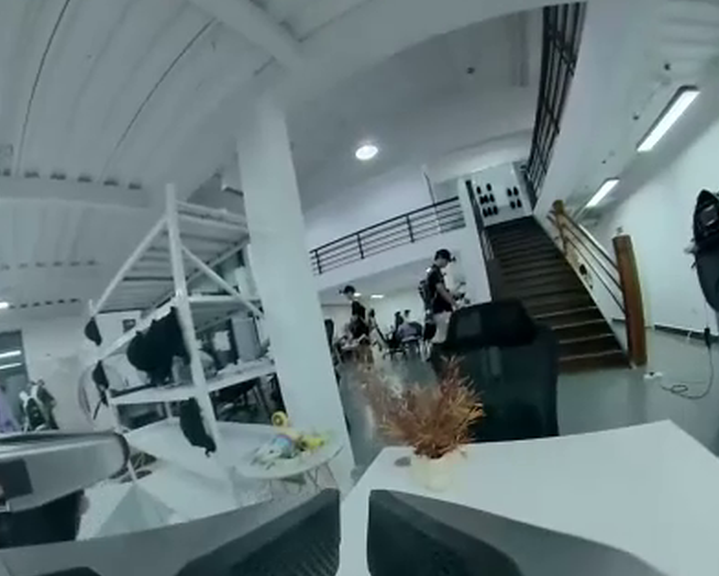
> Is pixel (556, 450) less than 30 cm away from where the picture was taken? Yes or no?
no
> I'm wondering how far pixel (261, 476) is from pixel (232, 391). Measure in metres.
The segment joining pixel (232, 391) and pixel (261, 476) has a length of 2.72 m.
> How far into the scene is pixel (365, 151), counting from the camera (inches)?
The distance between the lens and pixel (365, 151) is 246 in.
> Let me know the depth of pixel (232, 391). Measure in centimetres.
In camera coordinates, pixel (232, 391) has a depth of 320 cm.
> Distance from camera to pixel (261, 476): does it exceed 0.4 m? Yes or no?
yes
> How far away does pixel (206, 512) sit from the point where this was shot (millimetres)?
Relative to the camera, pixel (206, 512) sits at a depth of 1276 mm.
